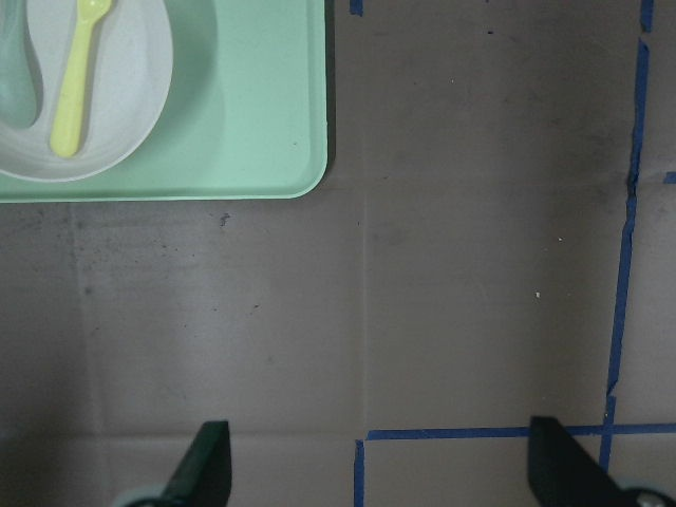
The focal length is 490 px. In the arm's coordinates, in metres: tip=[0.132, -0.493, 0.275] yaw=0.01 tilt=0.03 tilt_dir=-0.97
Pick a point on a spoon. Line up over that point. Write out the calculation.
Spoon: at (67, 129)
Going straight down, the gripper lands at: (351, 281)
Error right in the picture ~ -0.229 m
Error up in the picture ~ 0.134 m
Picture right, in the arm's axes = (cos(yaw), sin(yaw)) = (cos(0.01), sin(0.01)) = (1.000, 0.010)
Picture up, in the arm's axes = (-sin(yaw), cos(yaw)) = (-0.010, 1.000)
Move = error right * picture right + error up * picture up = -0.229 * (1.000, 0.010) + 0.134 * (-0.010, 1.000) = (-0.230, 0.132) m
New position = tip + move = (0.132, -0.493) + (-0.230, 0.132) = (-0.098, -0.361) m
Length of the move = sqrt((-0.230)**2 + 0.132**2) = 0.265 m
Lined up to begin with (within 0.02 m)? 0.265 >= 0.02, so no
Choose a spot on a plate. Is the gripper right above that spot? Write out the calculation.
Plate: at (132, 55)
Going straight down, the gripper lands at: (351, 281)
Error right in the picture ~ -0.173 m
Error up in the picture ~ 0.192 m
Picture right, in the arm's axes = (cos(yaw), sin(yaw)) = (cos(0.01), sin(0.01)) = (1.000, 0.010)
Picture up, in the arm's axes = (-sin(yaw), cos(yaw)) = (-0.010, 1.000)
Move = error right * picture right + error up * picture up = -0.173 * (1.000, 0.010) + 0.192 * (-0.010, 1.000) = (-0.175, 0.190) m
New position = tip + move = (0.132, -0.493) + (-0.175, 0.190) = (-0.043, -0.303) m
Length of the move = sqrt((-0.175)**2 + 0.190**2) = 0.258 m
Lined up (within 0.02 m)? 0.258 >= 0.02, so no
